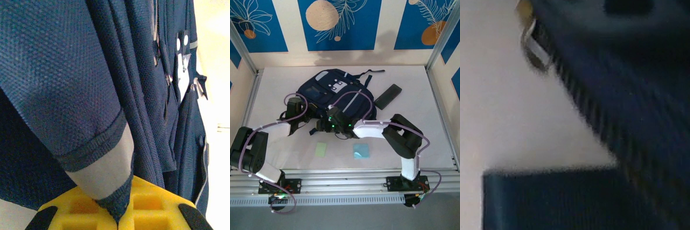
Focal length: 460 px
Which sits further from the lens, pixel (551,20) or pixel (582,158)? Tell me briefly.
Of pixel (582,158) and pixel (551,20), the camera is farther from pixel (582,158).
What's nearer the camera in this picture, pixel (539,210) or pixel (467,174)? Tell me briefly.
Of the two, pixel (539,210) and pixel (467,174), the one nearest the camera is pixel (539,210).
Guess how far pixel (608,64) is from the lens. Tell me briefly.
Pixel (608,64) has a depth from the camera of 2.7 inches.
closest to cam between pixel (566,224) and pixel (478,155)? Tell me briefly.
Measured from the camera, the closer of pixel (566,224) and pixel (478,155) is pixel (566,224).
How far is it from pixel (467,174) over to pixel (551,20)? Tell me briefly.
The distance of pixel (467,174) from pixel (551,20) is about 5.2 inches.
